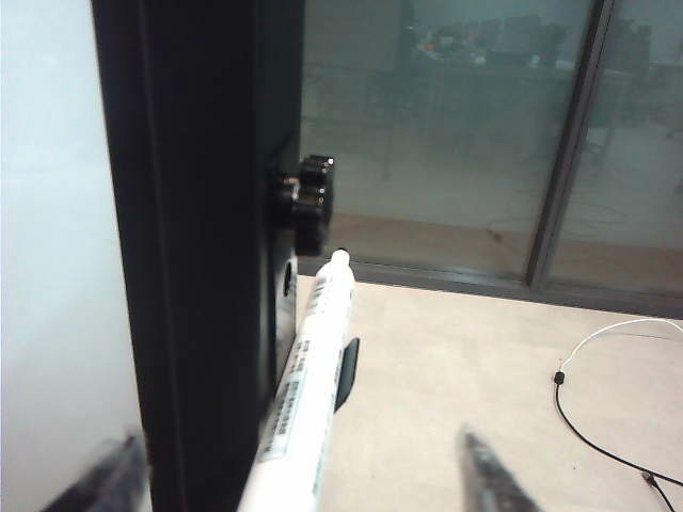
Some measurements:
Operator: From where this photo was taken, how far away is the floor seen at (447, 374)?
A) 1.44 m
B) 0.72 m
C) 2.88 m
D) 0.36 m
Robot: A)
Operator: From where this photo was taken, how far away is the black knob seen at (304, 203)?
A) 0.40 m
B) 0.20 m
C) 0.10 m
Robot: C)
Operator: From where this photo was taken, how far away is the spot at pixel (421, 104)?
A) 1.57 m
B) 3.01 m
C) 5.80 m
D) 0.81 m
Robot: A)
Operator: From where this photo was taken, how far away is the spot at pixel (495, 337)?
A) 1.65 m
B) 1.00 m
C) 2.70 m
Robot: A)
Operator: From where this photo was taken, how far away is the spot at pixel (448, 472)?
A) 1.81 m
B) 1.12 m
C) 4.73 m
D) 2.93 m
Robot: B)
